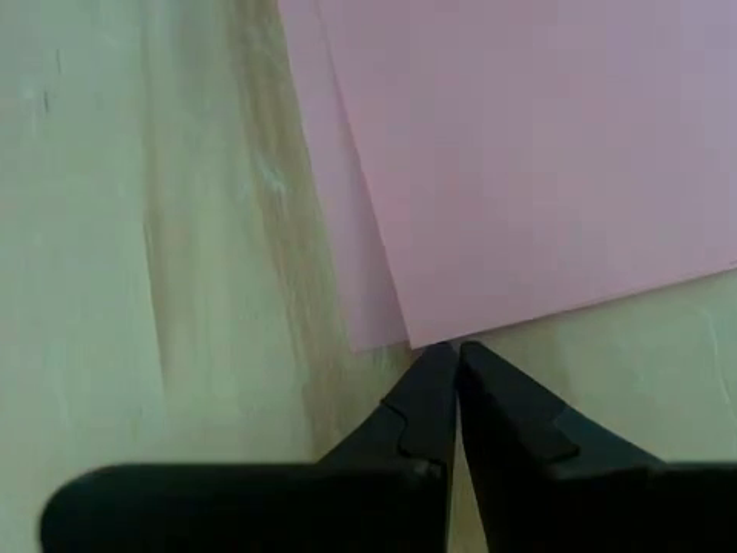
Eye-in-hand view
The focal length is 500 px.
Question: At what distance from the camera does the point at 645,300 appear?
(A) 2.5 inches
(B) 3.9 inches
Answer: B

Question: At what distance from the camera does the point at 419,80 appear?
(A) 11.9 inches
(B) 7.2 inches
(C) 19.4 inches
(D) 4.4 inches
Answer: D

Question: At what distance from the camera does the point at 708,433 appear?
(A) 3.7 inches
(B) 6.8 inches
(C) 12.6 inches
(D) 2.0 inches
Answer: A

